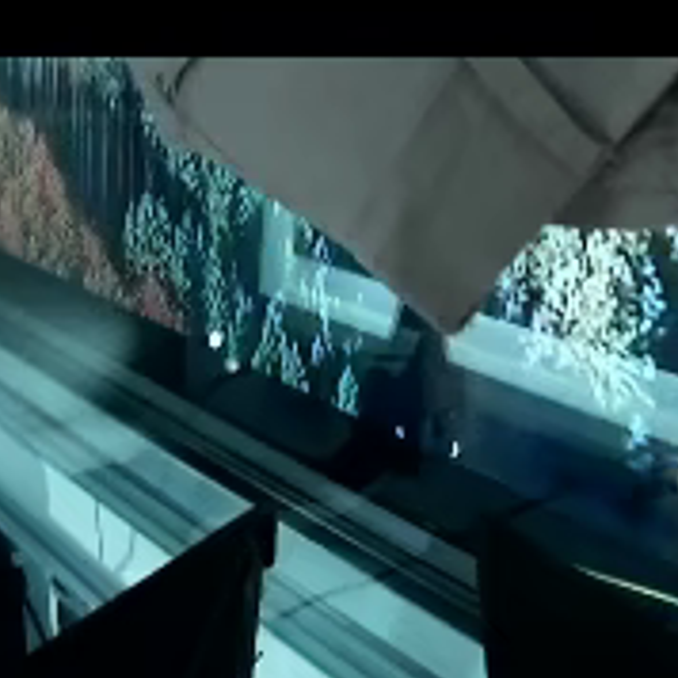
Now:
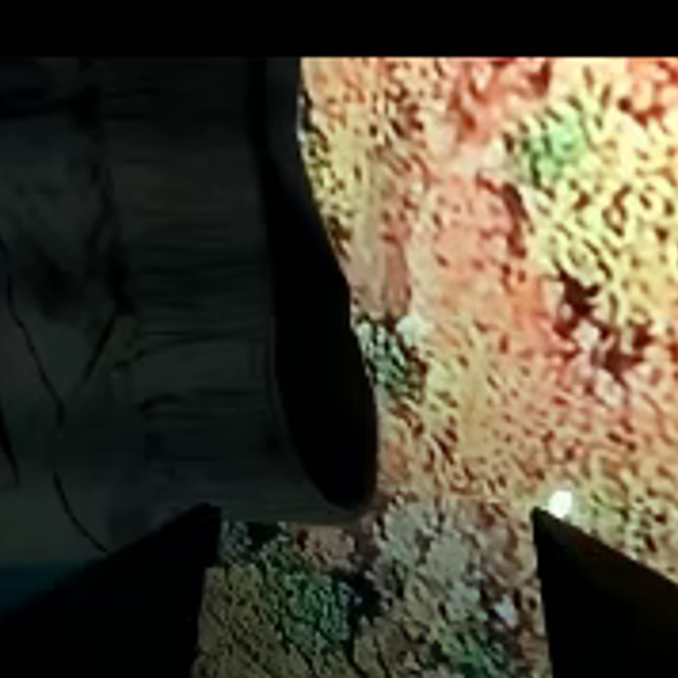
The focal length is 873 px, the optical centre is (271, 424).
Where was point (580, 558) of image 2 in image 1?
on the gripper
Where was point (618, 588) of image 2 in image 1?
on the gripper
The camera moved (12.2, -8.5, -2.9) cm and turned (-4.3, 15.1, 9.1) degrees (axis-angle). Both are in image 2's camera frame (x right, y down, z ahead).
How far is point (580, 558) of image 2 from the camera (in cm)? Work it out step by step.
Match in image 1: it moves with the camera, so can't triangulate
Estimated depth ≈ 13.8 cm
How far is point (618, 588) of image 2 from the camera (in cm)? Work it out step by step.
Match in image 1: it moves with the camera, so can't triangulate
Estimated depth ≈ 12.7 cm
